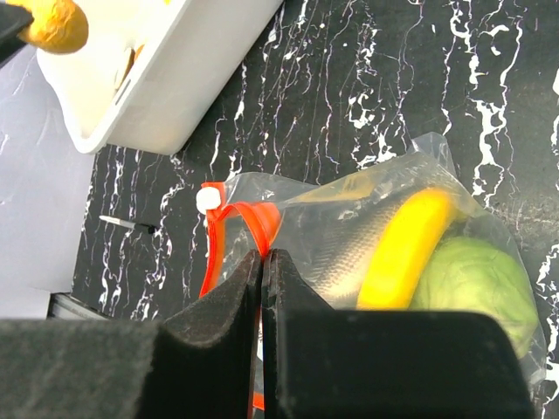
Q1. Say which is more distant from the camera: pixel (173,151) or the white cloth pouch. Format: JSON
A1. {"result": null}

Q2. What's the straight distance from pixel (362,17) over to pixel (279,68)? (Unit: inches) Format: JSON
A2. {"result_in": 4.8}

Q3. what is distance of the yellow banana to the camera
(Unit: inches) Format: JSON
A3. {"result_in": 10.2}

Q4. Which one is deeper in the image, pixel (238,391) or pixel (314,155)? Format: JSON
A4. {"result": "pixel (314,155)"}

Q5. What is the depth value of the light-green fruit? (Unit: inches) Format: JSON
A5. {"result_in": 10.1}

